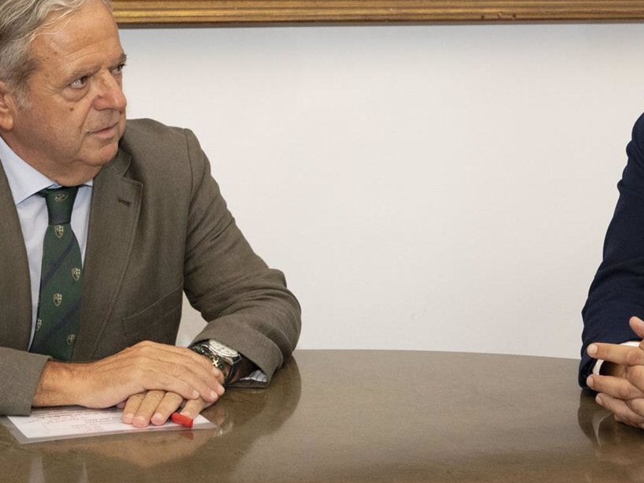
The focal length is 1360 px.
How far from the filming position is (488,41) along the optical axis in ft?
12.1

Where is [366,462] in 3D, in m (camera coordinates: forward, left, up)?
(1.91, -0.06, -0.31)

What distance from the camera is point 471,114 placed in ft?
12.2

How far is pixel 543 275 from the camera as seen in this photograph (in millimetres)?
3869

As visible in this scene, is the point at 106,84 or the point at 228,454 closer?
the point at 228,454

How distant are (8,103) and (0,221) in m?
0.23

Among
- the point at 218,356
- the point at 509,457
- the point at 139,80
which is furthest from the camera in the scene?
the point at 139,80

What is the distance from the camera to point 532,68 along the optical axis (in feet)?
12.2

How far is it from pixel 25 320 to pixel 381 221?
4.42 ft

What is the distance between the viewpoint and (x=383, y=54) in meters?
3.60

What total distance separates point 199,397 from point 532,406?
538mm

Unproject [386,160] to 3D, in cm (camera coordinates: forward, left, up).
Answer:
(367, -18, 22)

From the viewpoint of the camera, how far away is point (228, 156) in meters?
3.54

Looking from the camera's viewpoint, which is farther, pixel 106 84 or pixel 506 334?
pixel 506 334

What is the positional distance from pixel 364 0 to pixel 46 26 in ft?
3.68

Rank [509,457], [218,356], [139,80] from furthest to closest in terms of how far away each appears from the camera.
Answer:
1. [139,80]
2. [218,356]
3. [509,457]

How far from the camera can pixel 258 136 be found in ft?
11.7

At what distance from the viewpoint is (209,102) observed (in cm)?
349

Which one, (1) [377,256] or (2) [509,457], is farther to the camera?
(1) [377,256]

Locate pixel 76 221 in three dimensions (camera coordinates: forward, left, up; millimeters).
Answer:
(2682, 474, 40)

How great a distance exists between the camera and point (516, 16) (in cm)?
359

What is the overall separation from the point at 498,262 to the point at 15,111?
1658mm

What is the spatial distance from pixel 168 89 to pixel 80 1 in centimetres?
89
